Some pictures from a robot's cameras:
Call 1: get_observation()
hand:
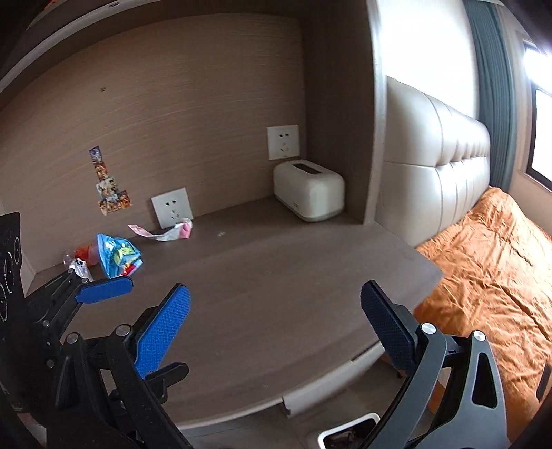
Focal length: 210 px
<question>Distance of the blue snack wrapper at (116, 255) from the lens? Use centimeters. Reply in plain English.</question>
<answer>That's 30.4 cm.</answer>
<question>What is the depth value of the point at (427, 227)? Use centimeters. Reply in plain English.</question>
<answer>It's 61.7 cm away.</answer>
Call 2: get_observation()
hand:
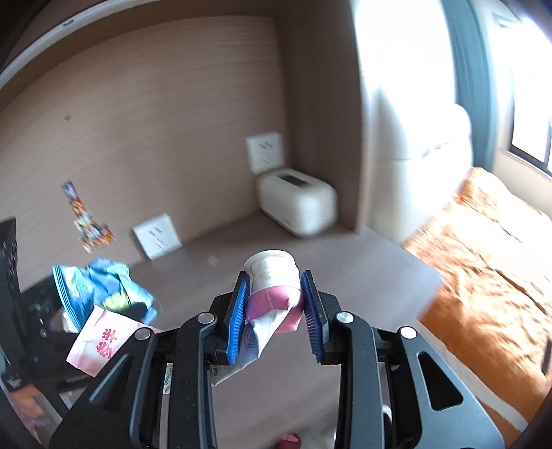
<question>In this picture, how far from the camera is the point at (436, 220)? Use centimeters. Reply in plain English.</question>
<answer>73.1 cm.</answer>
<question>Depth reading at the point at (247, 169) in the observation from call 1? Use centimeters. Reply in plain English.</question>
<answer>It's about 50.1 cm away.</answer>
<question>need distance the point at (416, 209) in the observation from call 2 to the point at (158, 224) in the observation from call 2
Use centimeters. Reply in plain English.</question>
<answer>It comes to 76.4 cm.</answer>
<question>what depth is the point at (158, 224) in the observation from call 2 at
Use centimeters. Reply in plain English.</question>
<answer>40.8 cm.</answer>
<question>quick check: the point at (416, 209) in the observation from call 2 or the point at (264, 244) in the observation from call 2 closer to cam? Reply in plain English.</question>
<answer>The point at (264, 244) in the observation from call 2, by the look of it.</answer>
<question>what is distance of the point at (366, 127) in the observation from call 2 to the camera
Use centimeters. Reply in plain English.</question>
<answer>30.4 cm or so.</answer>
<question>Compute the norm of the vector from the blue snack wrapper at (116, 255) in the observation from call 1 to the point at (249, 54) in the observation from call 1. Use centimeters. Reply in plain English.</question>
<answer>Roughly 49.7 cm.</answer>
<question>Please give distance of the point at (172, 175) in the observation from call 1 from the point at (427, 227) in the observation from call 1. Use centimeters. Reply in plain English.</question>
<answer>That's roughly 80.3 cm.</answer>
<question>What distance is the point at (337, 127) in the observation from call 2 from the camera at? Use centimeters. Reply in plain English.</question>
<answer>Its depth is about 35.2 cm.</answer>
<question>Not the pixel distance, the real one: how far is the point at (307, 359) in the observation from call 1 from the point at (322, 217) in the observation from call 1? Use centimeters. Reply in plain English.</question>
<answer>29.5 cm</answer>
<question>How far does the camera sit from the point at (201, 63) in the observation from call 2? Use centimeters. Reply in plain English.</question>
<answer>Looks like 30.8 cm.</answer>
